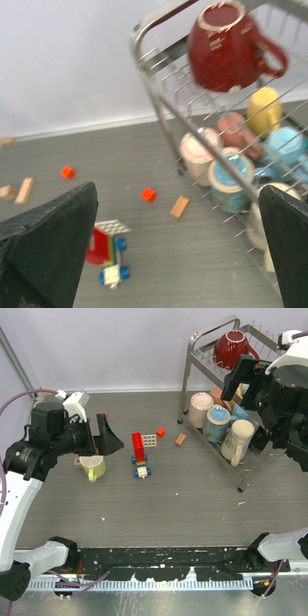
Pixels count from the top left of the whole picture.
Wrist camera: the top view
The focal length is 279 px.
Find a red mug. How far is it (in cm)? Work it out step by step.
Location: (228, 44)
Edge pixels: (188, 58), (264, 35)
Size in pixels = √((264 − 188)² + (58 − 35)²) = 79 px
True size ≈ 10.1 cm
Distance = focal length × true size ÷ size in pixels = 279 × 10.1 ÷ 79 = 35.7 cm
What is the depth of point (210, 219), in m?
0.65
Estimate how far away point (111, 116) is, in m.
0.85
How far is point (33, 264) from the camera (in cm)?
8.6
